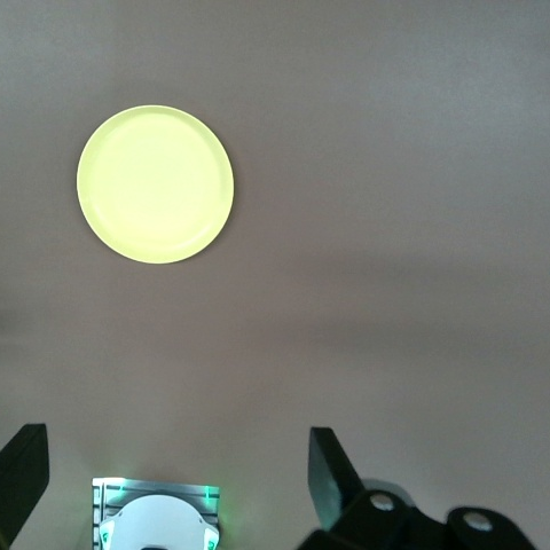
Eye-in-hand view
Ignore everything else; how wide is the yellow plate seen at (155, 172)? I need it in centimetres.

18.5 centimetres.

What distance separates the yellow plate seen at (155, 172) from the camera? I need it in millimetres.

531 millimetres.

